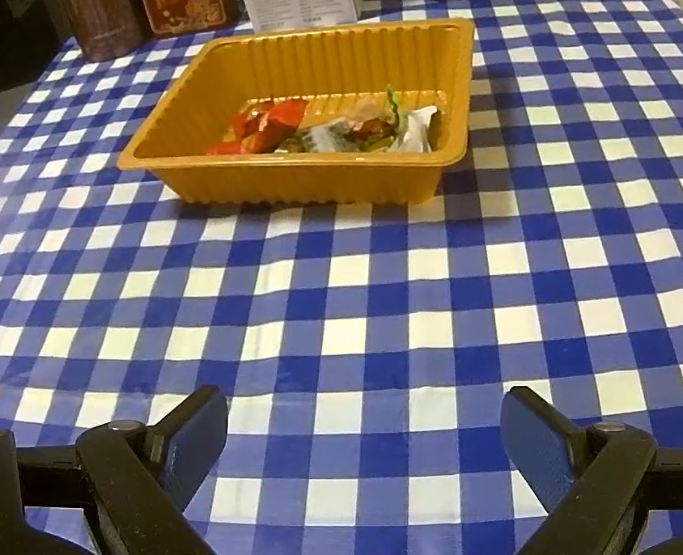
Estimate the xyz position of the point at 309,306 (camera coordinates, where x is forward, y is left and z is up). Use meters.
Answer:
(0.410, 0.022, -0.019)

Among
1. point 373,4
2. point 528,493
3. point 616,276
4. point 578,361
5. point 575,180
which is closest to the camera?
point 528,493

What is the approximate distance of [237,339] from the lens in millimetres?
403

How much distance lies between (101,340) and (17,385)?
7.7 cm

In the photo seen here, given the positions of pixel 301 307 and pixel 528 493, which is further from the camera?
pixel 301 307

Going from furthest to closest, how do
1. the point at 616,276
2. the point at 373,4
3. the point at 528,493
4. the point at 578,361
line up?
the point at 373,4 → the point at 616,276 → the point at 578,361 → the point at 528,493

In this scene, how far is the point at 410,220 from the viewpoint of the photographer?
447mm

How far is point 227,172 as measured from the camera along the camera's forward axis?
17.93 inches

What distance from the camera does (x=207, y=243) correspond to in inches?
18.59

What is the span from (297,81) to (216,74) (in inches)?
3.25

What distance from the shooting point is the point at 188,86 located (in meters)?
0.538

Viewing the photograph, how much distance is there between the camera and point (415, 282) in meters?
0.407

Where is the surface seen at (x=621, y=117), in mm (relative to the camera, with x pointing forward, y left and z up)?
(485, -248, 141)

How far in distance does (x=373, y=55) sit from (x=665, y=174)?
0.288 metres

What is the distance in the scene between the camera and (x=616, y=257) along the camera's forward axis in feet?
1.267

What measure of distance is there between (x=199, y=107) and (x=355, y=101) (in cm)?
15.0

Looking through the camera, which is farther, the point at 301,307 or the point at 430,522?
the point at 301,307

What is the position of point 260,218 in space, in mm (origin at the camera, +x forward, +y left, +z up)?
(482, 65, 47)

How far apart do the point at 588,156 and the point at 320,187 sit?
0.722ft

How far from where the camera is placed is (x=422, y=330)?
37.9cm

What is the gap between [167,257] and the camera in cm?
47.1

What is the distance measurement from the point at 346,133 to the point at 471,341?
21.5 cm

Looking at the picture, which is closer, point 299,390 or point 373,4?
point 299,390
